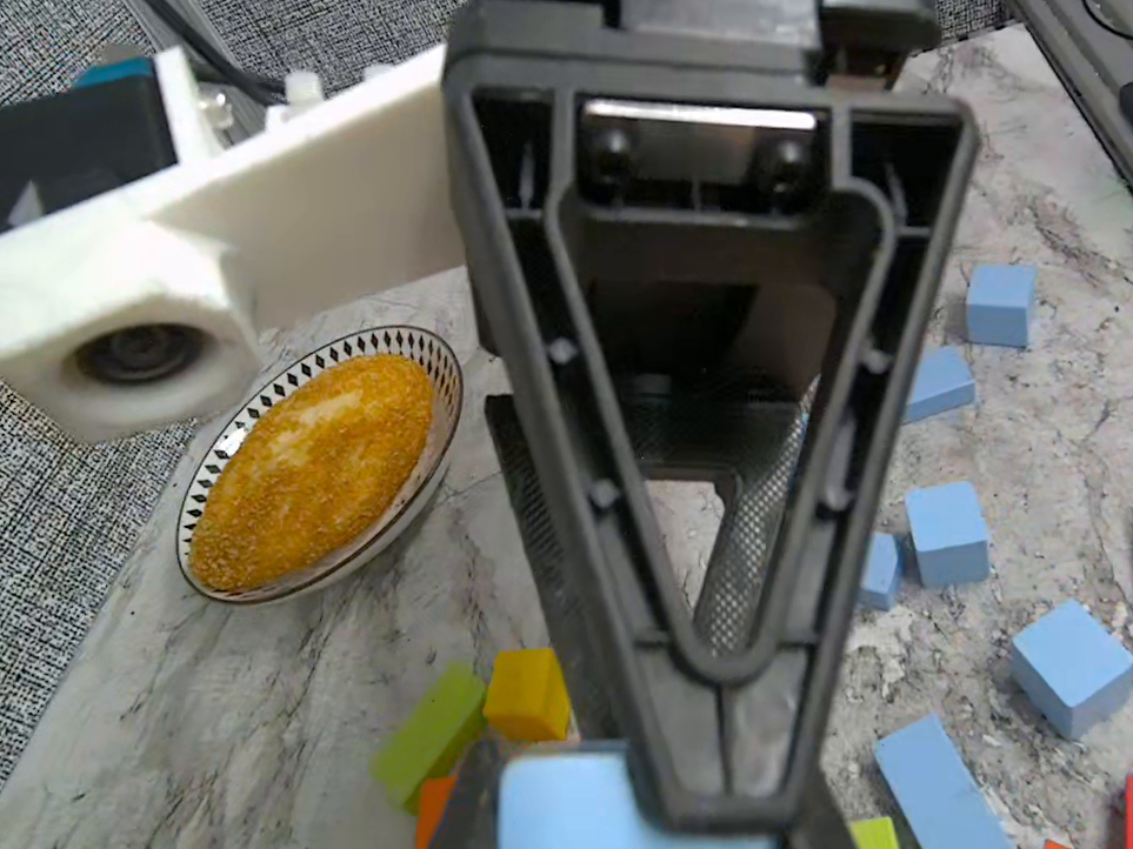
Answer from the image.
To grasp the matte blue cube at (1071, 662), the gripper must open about 3.6 cm.
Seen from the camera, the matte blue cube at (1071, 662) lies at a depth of 28.7 cm.
